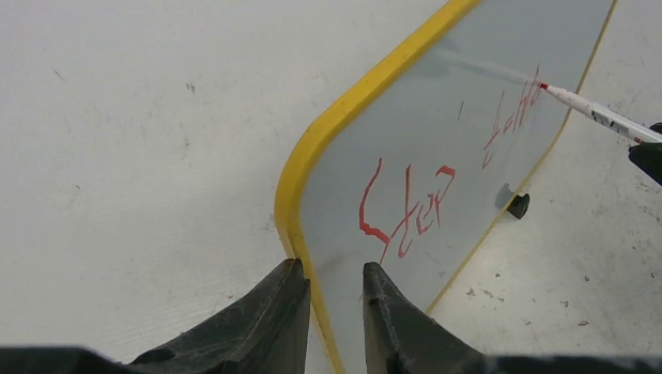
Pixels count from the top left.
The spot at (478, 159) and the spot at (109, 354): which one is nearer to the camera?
the spot at (478, 159)
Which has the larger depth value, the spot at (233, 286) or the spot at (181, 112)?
the spot at (181, 112)
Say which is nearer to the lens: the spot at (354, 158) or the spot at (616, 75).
the spot at (354, 158)
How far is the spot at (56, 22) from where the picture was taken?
roughly 0.457 meters
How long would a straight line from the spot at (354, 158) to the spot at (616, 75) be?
roughly 0.544 meters
